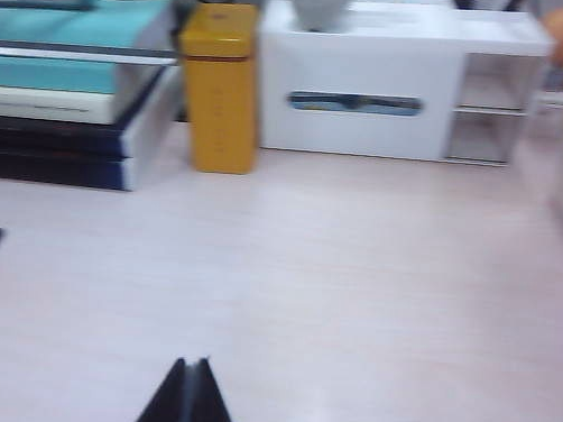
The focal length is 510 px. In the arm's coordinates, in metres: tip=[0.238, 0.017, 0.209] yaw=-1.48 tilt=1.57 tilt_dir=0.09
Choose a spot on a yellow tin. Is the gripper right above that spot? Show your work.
Yellow tin: at (218, 86)
Spot straight below the gripper: below the picture
Offset right in the picture ≈ -0.018 m
Offset up in the picture ≈ 0.337 m
Picture right, in the arm's axes = (cos(yaw), sin(yaw)) = (cos(-1.48), sin(-1.48)) = (0.091, -0.996)
Picture up, in the arm's axes = (-sin(yaw), cos(yaw)) = (0.996, 0.091)
Move = offset right × picture right + offset up × picture up = -0.018 × (0.091, -0.996) + 0.337 × (0.996, 0.091) = (0.334, 0.049) m
New position = tip + move = (0.238, 0.017) + (0.334, 0.049) = (0.572, 0.066) m
Distance to move = √(0.334² + 0.049²) = 0.338 m
Lined up (within 0.02 m)? 0.338 ≥ 0.02, so no
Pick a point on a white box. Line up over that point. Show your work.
White box: at (400, 81)
Spot straight below the gripper: below the picture
Offset right in the picture ≈ 0.140 m
Offset up in the picture ≈ 0.355 m
Picture right, in the arm's axes = (cos(yaw), sin(yaw)) = (cos(-1.48), sin(-1.48)) = (0.091, -0.996)
Picture up, in the arm's axes = (-sin(yaw), cos(yaw)) = (0.996, 0.091)
Move = offset right × picture right + offset up × picture up = 0.140 × (0.091, -0.996) + 0.355 × (0.996, 0.091) = (0.366, -0.107) m
New position = tip + move = (0.238, 0.017) + (0.366, -0.107) = (0.604, -0.090) m
Distance to move = √(0.366² + (-0.107)²) = 0.381 m
Already lined up (within 0.02 m)? 0.381 ≥ 0.02, so no
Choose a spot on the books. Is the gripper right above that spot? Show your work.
Books: at (7, 86)
Spot straight below the gripper: below the picture
Offset right in the picture ≈ -0.217 m
Offset up in the picture ≈ 0.378 m
Picture right, in the arm's axes = (cos(yaw), sin(yaw)) = (cos(-1.48), sin(-1.48)) = (0.091, -0.996)
Picture up, in the arm's axes = (-sin(yaw), cos(yaw)) = (0.996, 0.091)
Move = offset right × picture right + offset up × picture up = -0.217 × (0.091, -0.996) + 0.378 × (0.996, 0.091) = (0.357, 0.251) m
New position = tip + move = (0.238, 0.017) + (0.357, 0.251) = (0.595, 0.268) m
Distance to move = √(0.357² + 0.251²) = 0.436 m
Lined up (within 0.02 m)? 0.436 ≥ 0.02, so no
